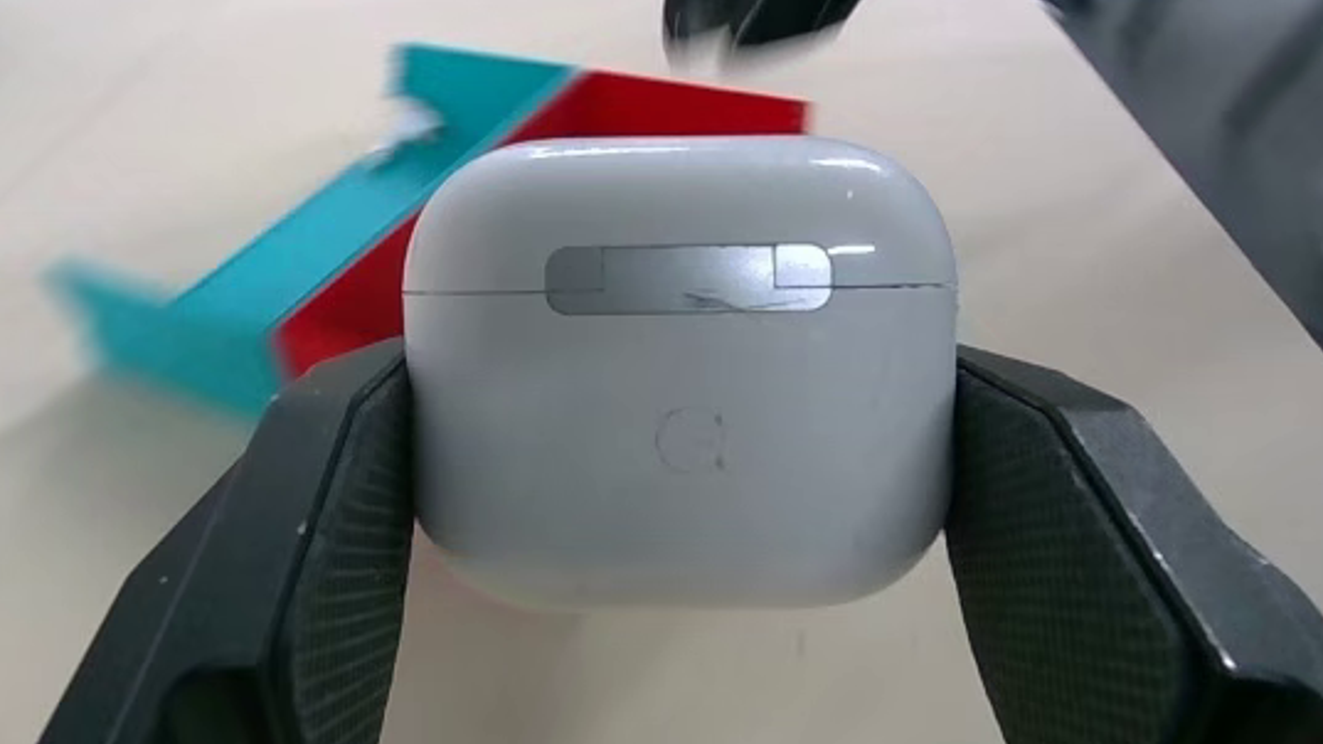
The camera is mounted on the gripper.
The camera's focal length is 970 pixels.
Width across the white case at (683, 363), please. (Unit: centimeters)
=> The width across the white case at (683, 363) works out to 5.1 cm.
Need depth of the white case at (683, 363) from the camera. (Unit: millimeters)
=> The z-distance from the camera to the white case at (683, 363) is 88 mm.
